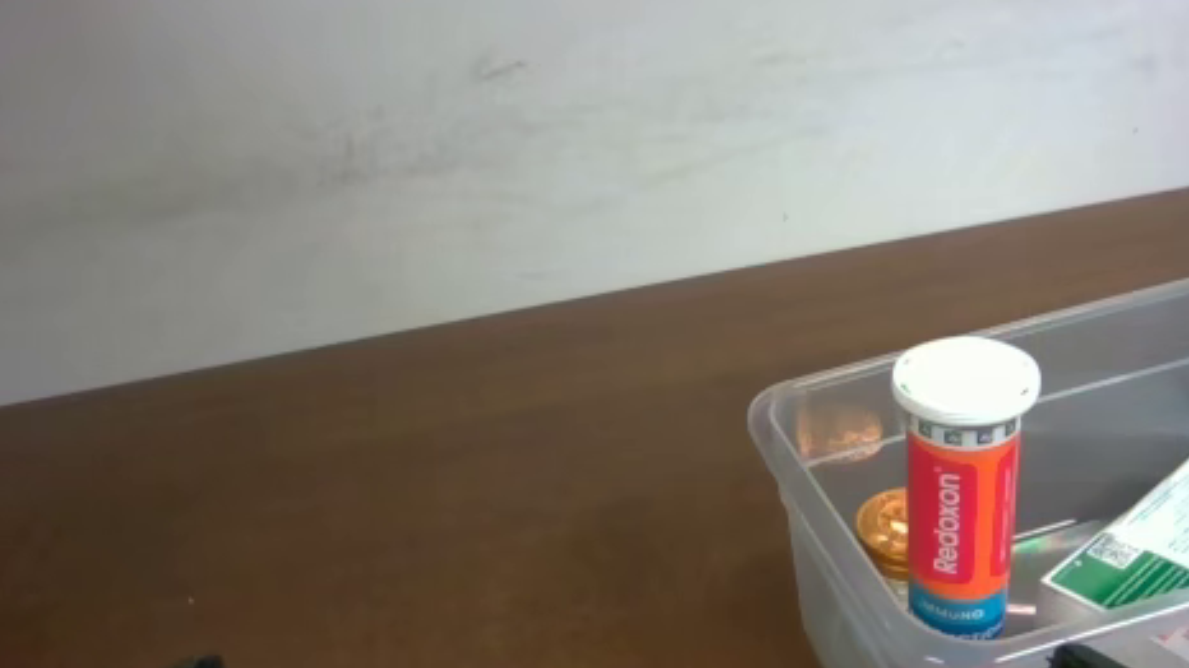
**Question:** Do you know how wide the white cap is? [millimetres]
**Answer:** roughly 34 millimetres

